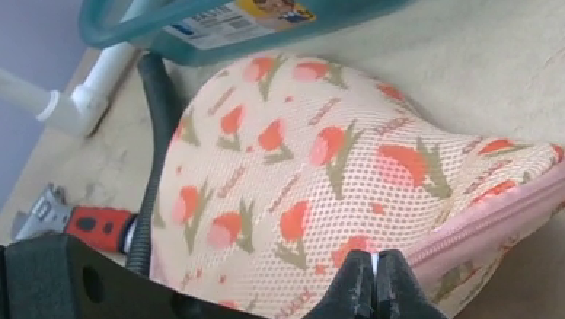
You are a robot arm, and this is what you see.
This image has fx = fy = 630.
Measured from the camera, the closer of the spot at [431, 88] and the spot at [19, 197] is the spot at [431, 88].
The direct distance between the spot at [83, 162] and the spot at [431, 88] works out to sixteen inches.
Measured from the camera, the spot at [83, 162] is twenty-six inches away.
The straight-line distance between the spot at [217, 112] and the spot at [504, 235] is ten inches.
The distance between the lens and the spot at [504, 235] is seven inches.
